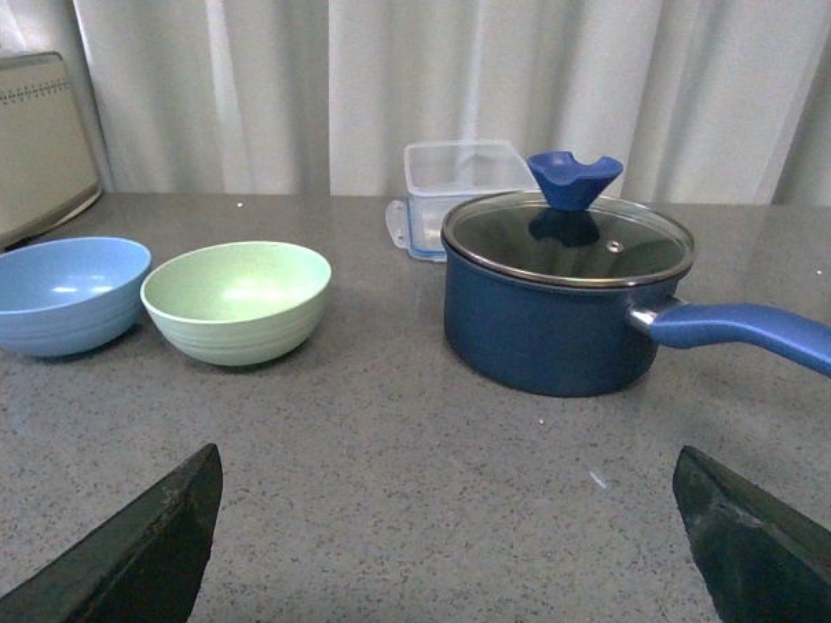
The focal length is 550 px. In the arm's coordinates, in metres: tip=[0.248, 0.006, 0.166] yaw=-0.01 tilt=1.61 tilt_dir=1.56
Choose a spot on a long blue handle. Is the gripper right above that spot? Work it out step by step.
Long blue handle: at (791, 336)
Spot straight below the gripper: below the picture
Offset right in the picture ~ 0.176 m
Offset up in the picture ~ 0.144 m
Picture right, in the arm's axes = (cos(yaw), sin(yaw)) = (cos(-0.01), sin(-0.01)) = (1.000, -0.010)
Picture up, in the arm's axes = (-sin(yaw), cos(yaw)) = (0.010, 1.000)
Move = offset right * picture right + offset up * picture up = 0.176 * (1.000, -0.010) + 0.144 * (0.010, 1.000) = (0.177, 0.142) m
Goal = tip + move = (0.248, 0.006) + (0.177, 0.142) = (0.425, 0.148) m
Length of the move = sqrt(0.177**2 + 0.142**2) = 0.227 m
Lined up (within 0.02 m)? 0.227 >= 0.02, so no
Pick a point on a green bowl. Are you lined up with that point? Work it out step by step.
Green bowl: at (231, 303)
Spot straight below the gripper: below the picture
Offset right in the picture ~ -0.143 m
Offset up in the picture ~ 0.333 m
Picture right, in the arm's axes = (cos(yaw), sin(yaw)) = (cos(-0.01), sin(-0.01)) = (1.000, -0.010)
Picture up, in the arm's axes = (-sin(yaw), cos(yaw)) = (0.010, 1.000)
Move = offset right * picture right + offset up * picture up = -0.143 * (1.000, -0.010) + 0.333 * (0.010, 1.000) = (-0.140, 0.334) m
Goal = tip + move = (0.248, 0.006) + (-0.140, 0.334) = (0.108, 0.340) m
Length of the move = sqrt((-0.140)**2 + 0.334**2) = 0.362 m
Lined up (within 0.02 m)? 0.362 >= 0.02, so no
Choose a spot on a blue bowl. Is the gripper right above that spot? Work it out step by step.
Blue bowl: at (51, 317)
Spot straight below the gripper: below the picture
Offset right in the picture ~ -0.234 m
Offset up in the picture ~ 0.245 m
Picture right, in the arm's axes = (cos(yaw), sin(yaw)) = (cos(-0.01), sin(-0.01)) = (1.000, -0.010)
Picture up, in the arm's axes = (-sin(yaw), cos(yaw)) = (0.010, 1.000)
Move = offset right * picture right + offset up * picture up = -0.234 * (1.000, -0.010) + 0.245 * (0.010, 1.000) = (-0.232, 0.247) m
Goal = tip + move = (0.248, 0.006) + (-0.232, 0.247) = (0.016, 0.253) m
Length of the move = sqrt((-0.232)**2 + 0.247**2) = 0.339 m
Lined up (within 0.02 m)? 0.339 >= 0.02, so no
